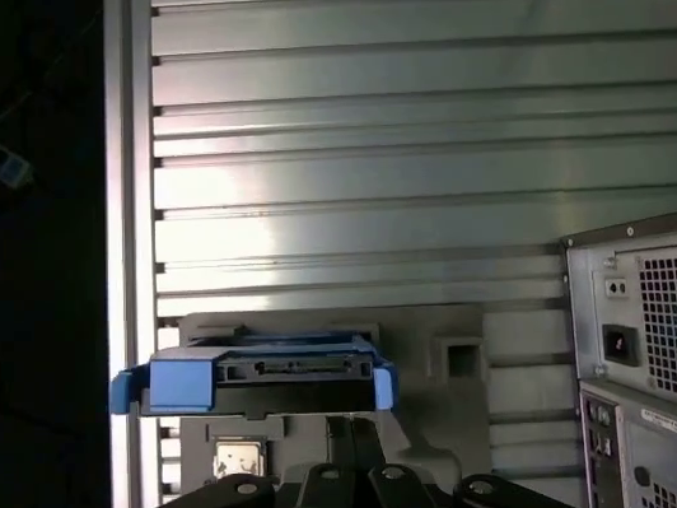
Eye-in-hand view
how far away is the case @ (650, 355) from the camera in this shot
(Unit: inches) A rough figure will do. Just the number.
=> 12
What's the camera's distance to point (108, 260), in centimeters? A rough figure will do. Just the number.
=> 37
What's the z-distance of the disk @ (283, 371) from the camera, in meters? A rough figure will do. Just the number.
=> 0.21
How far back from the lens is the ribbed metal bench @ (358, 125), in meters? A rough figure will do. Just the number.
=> 0.38
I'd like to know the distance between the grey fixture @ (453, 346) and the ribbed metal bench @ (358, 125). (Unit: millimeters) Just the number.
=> 175
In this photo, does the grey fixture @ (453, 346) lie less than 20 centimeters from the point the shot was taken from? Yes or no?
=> no
